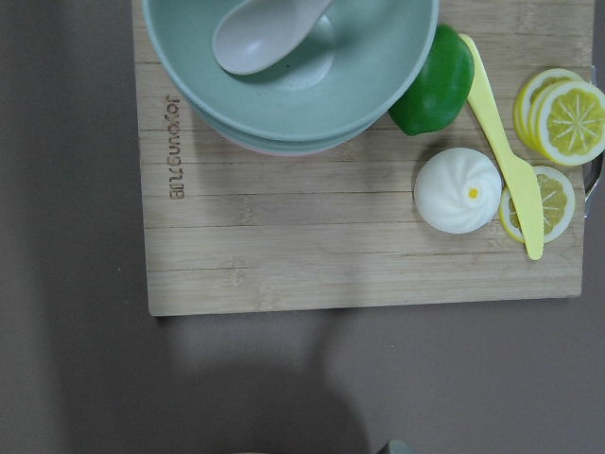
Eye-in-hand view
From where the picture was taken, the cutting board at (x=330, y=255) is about 322 millimeters away.
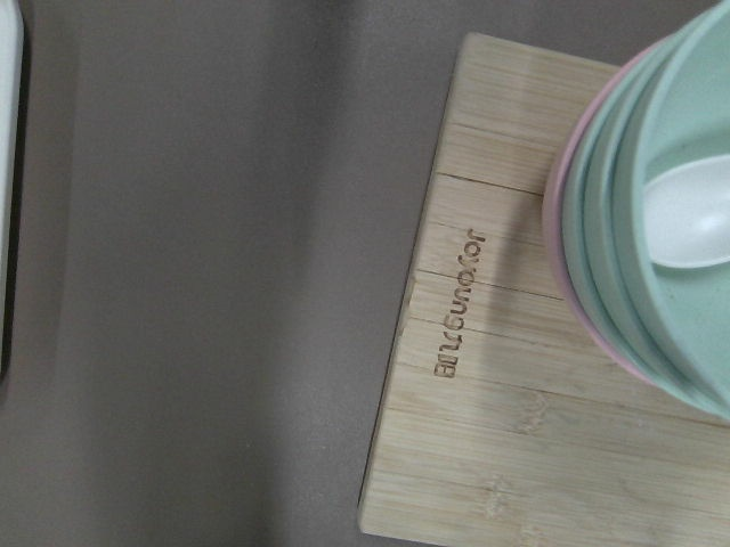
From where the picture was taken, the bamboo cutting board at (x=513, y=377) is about 251 millimeters away.
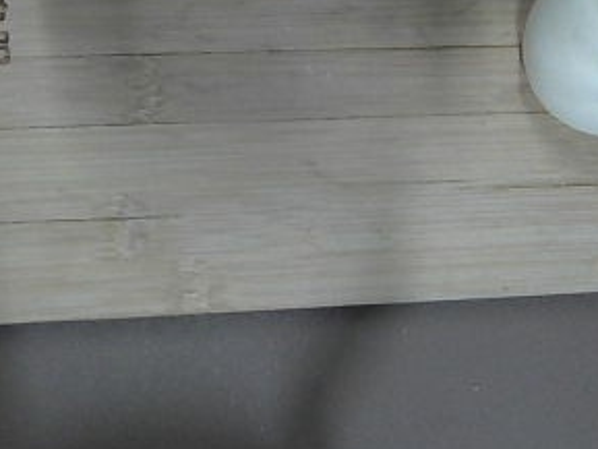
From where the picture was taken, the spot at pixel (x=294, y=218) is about 319 millimeters away.
